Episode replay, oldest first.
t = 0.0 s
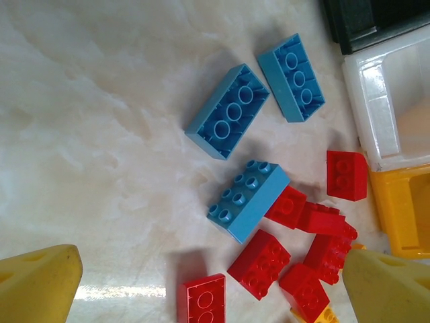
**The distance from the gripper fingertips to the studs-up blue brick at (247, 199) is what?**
The straight-line distance between the gripper tips and the studs-up blue brick at (247, 199) is 10.3 centimeters.

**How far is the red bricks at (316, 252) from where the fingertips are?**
Distance from the fingertips to the red bricks at (316, 252): 21.0 centimeters.

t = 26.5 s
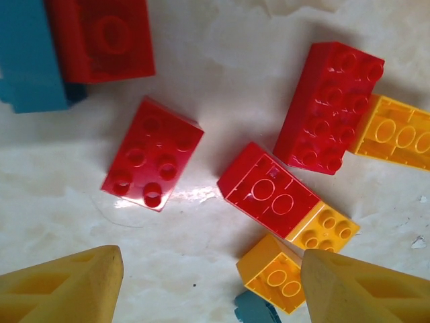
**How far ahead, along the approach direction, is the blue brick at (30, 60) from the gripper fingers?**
The approach-axis offset between the TCP and the blue brick at (30, 60) is 2.7 centimeters.

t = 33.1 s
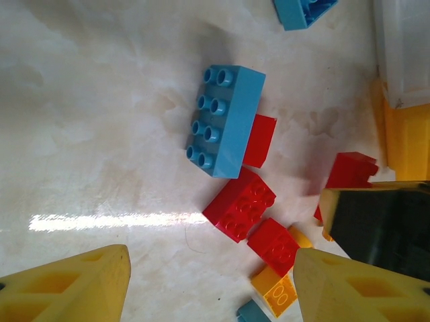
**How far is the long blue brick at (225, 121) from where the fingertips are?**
Straight-line range from the fingertips to the long blue brick at (225, 121): 7.9 centimeters.

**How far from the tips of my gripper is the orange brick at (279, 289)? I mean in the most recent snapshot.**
Measured from the fingertips, the orange brick at (279, 289) is 18.8 centimeters away.

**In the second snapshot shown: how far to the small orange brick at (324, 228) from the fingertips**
Distance from the claw tips to the small orange brick at (324, 228) is estimated at 9.1 centimeters.

